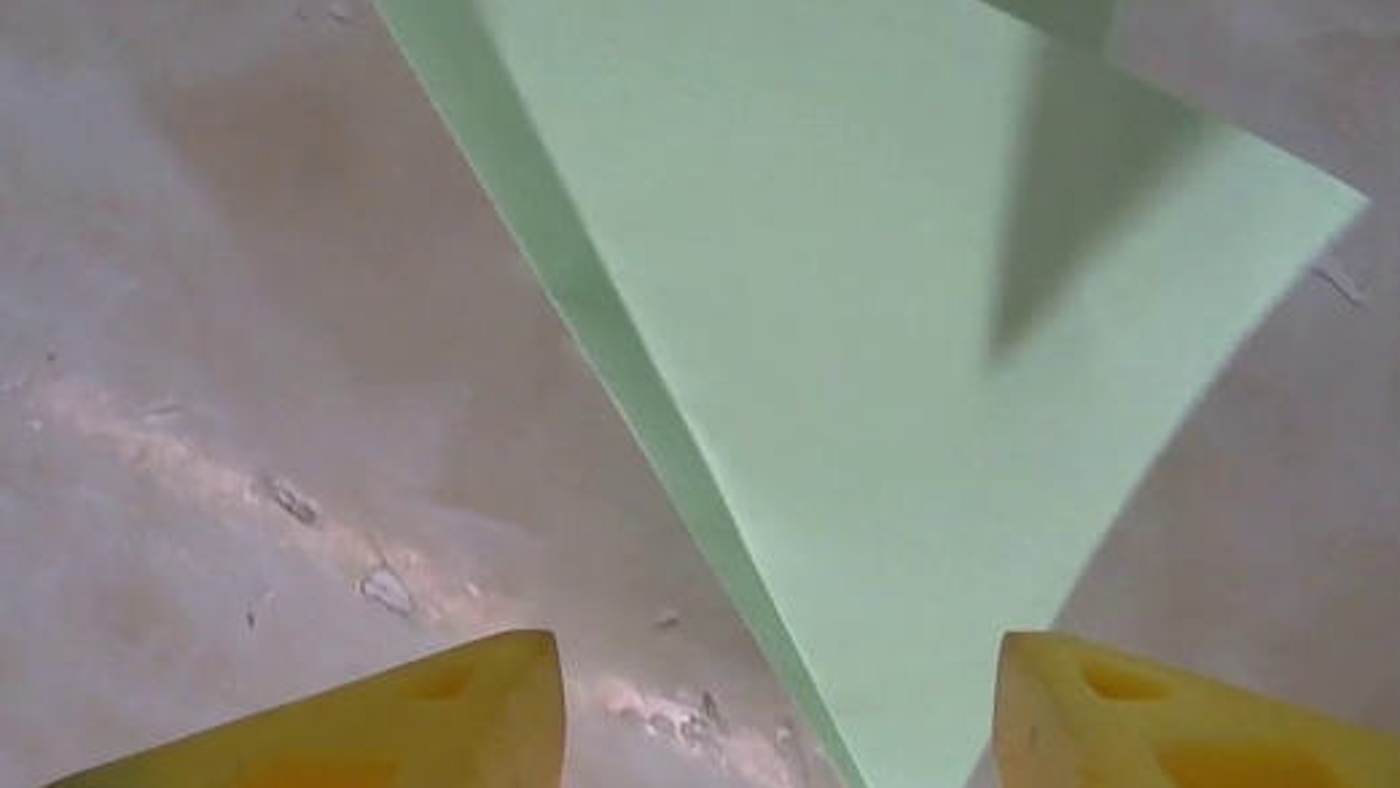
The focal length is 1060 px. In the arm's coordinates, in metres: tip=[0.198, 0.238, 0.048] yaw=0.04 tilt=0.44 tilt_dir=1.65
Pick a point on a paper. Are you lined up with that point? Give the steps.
Paper: pixel (901, 275)
Spot straight below the gripper: (784, 561)
Error right in the picture ≈ 0.014 m
Error up in the picture ≈ 0.036 m
Picture right, in the arm's axes = (cos(yaw), sin(yaw)) = (cos(0.04), sin(0.04)) = (0.999, 0.040)
Picture up, in the arm's axes = (-sin(yaw), cos(yaw)) = (-0.040, 0.999)
Move = error right × picture right + error up × picture up = 0.014 × (0.999, 0.040) + 0.036 × (-0.040, 0.999) = (0.013, 0.037) m
Target = tip + move = (0.198, 0.238) + (0.013, 0.037) = (0.211, 0.275) m
Length of the move = √(0.013² + 0.037²) = 0.039 m
Lined up (within 0.02 m)? 0.039 ≥ 0.02, so no
